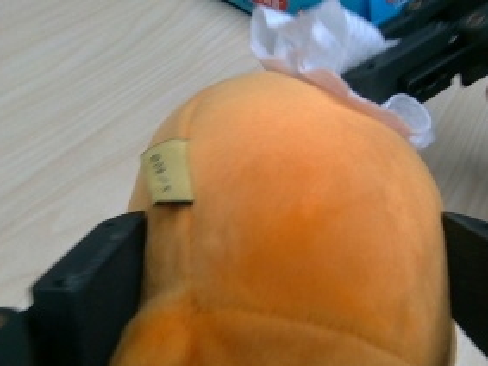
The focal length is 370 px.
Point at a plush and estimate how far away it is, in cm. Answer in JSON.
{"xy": [292, 320], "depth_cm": 6.9}
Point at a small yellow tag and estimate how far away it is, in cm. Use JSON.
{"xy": [166, 164], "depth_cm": 8.6}
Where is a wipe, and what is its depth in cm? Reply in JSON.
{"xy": [311, 45], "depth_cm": 11.6}
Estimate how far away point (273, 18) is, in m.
0.126
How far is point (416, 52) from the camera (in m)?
0.122
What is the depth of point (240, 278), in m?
0.073
